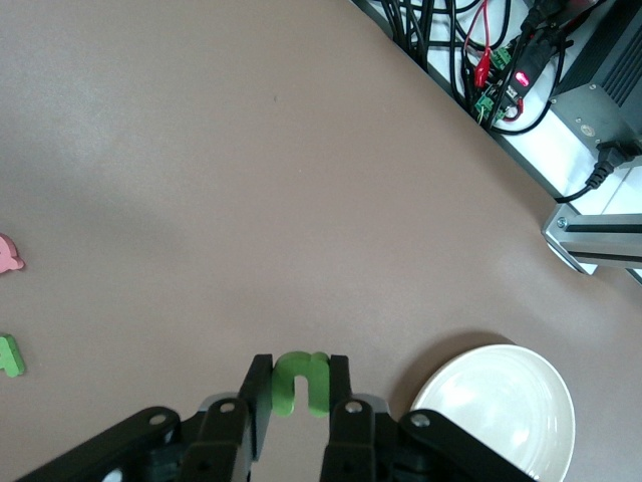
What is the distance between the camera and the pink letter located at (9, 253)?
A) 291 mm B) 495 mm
A) 291 mm
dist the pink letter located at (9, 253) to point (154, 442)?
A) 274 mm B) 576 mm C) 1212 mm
A) 274 mm
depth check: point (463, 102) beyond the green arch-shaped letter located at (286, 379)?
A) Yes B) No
A) Yes
